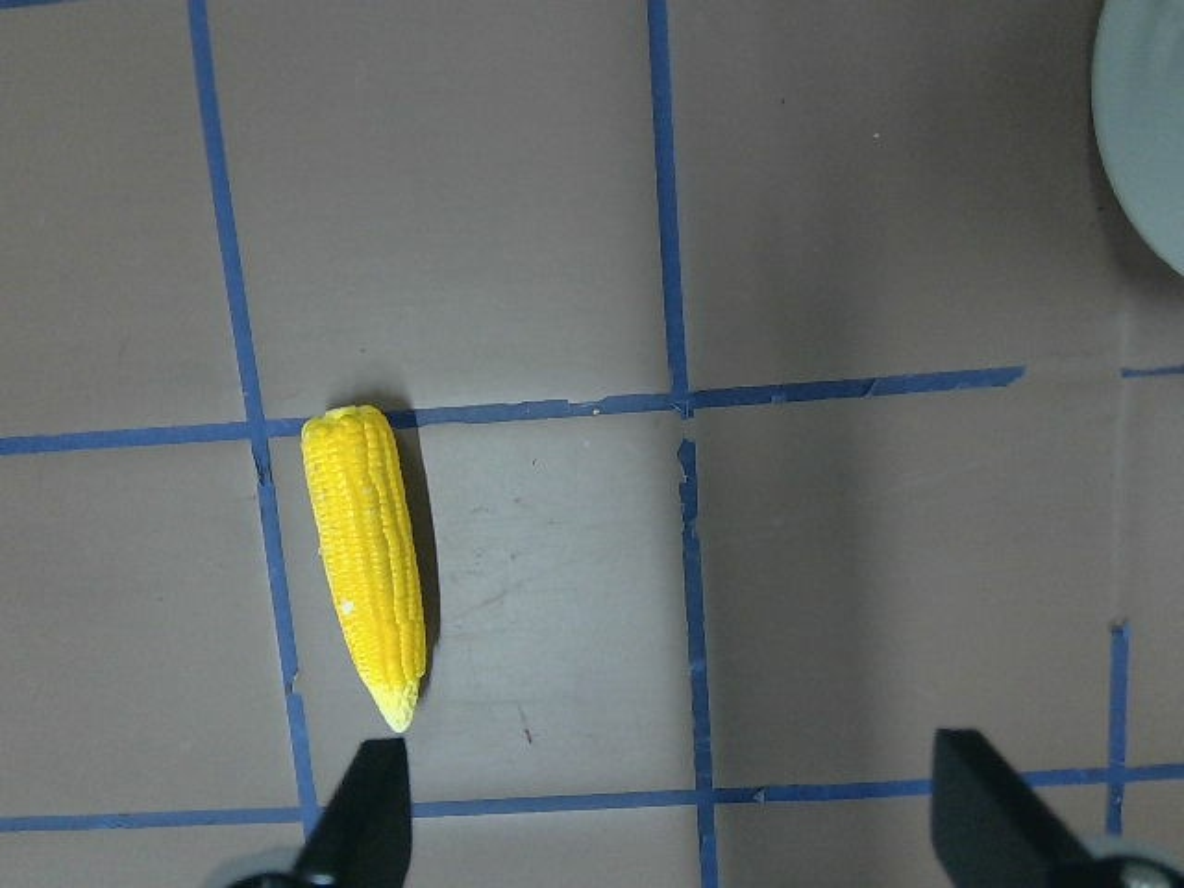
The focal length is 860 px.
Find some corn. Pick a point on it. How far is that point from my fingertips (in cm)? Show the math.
Where the fingertips would meet: pixel (663, 755), depth ≈ 16.0 cm
Corn: pixel (352, 454), depth ≈ 45.0 cm
Forward = object depth - fingertip depth = 45.0 - 16.0 = 29.0 cm
Right of the fingertips ≈ -14.1 cm
Down from the fingertips ≈ -5.4 cm
Total distance = sqrt(forward^2 + right^2 + down^2) = sqrt(29.0^2 + (-14.1)^2 + (-5.4)^2) = 32.7 cm
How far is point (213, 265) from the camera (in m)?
0.478
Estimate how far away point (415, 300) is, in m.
0.477
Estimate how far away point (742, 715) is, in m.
0.511
